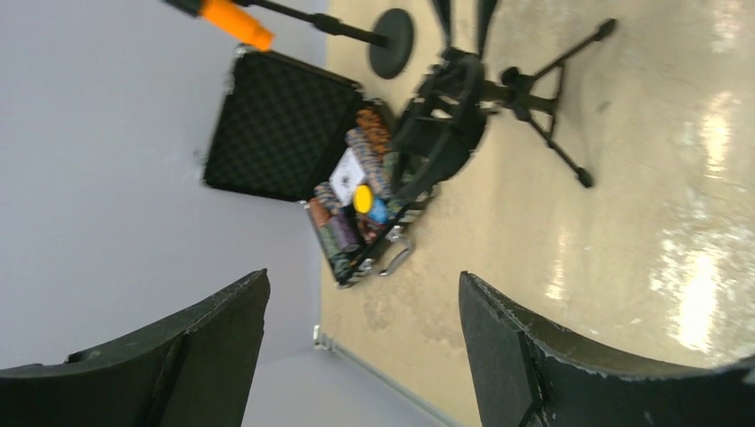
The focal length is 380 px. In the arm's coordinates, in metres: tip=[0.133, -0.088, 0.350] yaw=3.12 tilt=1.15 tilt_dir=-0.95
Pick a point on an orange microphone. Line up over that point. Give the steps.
Orange microphone: at (253, 36)
Where the gripper would land: (661, 239)
Error right in the picture ≈ -0.339 m
Error up in the picture ≈ 0.234 m
Picture right, in the arm's axes = (cos(yaw), sin(yaw)) = (cos(3.12), sin(3.12)) = (-1.000, 0.022)
Picture up, in the arm's axes = (-sin(yaw), cos(yaw)) = (-0.022, -1.000)
Move = error right × picture right + error up × picture up = -0.339 × (-1.000, 0.022) + 0.234 × (-0.022, -1.000) = (0.334, -0.241) m
Goal = tip + move = (0.133, -0.088) + (0.334, -0.241) = (0.467, -0.329) m
Distance to move = √(0.334² + (-0.241)²) = 0.412 m
Lined up before moving (within 0.02 m)? 0.412 ≥ 0.02, so no
